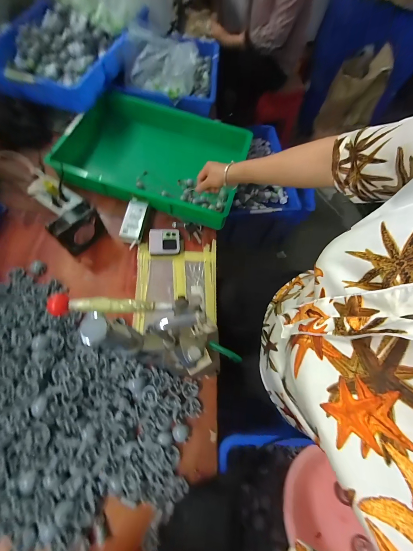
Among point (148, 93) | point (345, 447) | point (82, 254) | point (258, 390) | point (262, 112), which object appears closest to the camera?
point (345, 447)

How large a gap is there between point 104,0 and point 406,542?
5.573 feet

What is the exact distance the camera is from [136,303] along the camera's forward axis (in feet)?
1.358

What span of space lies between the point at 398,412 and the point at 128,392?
1.637 ft

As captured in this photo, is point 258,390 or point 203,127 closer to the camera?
point 258,390

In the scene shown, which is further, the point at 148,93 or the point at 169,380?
the point at 148,93

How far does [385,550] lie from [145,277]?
0.598 metres

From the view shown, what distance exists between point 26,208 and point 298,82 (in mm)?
1824

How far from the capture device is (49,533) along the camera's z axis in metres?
0.423

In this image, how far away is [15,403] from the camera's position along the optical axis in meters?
0.460

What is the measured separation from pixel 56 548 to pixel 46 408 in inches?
9.17

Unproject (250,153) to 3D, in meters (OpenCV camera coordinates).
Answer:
(0.256, -0.704, 1.327)

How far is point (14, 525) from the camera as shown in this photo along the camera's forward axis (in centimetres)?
44.0

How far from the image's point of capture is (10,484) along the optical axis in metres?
0.441

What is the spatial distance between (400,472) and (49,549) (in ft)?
1.995

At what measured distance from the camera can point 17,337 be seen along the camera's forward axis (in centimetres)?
52.6

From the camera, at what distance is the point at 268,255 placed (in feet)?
6.260

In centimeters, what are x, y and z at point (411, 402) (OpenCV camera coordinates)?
(14.6, 9.1, 16.4)

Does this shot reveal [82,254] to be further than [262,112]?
No

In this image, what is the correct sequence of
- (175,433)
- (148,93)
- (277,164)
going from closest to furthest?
(277,164) < (175,433) < (148,93)

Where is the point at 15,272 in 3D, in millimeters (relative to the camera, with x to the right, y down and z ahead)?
(-528, -9, 635)

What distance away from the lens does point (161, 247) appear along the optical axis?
0.663 m

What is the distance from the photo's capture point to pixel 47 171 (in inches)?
31.89
